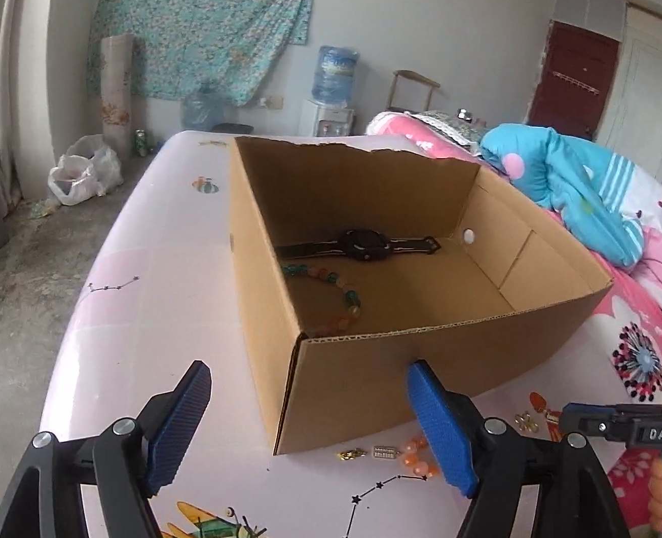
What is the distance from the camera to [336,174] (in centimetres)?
30.3

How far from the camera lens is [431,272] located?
333 mm

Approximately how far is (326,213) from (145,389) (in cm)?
23.9

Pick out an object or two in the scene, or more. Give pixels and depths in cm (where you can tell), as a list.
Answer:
- pink table (155,317): 21.4 cm
- black watch (360,246): 31.9 cm
- multicoloured bead bracelet (342,299)
- white bag (84,175): 103.5 cm
- open cardboard box (358,389): 12.2 cm
- orange bead bracelet (413,457)

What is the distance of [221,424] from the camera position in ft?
0.545

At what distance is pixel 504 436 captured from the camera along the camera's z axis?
65 millimetres

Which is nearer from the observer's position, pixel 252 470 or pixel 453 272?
pixel 252 470

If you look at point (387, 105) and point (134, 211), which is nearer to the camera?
point (134, 211)

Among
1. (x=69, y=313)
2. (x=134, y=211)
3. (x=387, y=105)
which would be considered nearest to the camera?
(x=134, y=211)

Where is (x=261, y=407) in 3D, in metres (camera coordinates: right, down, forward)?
(-0.042, 0.085, 0.175)

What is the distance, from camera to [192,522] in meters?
0.114

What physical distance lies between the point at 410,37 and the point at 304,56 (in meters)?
0.795

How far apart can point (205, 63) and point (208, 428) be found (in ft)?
6.553

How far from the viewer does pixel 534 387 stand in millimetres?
235

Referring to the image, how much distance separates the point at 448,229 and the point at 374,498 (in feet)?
1.121

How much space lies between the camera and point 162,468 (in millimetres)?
60

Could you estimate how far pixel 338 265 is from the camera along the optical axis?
308 mm

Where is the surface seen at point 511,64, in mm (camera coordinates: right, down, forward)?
(1685, -1889, 2033)
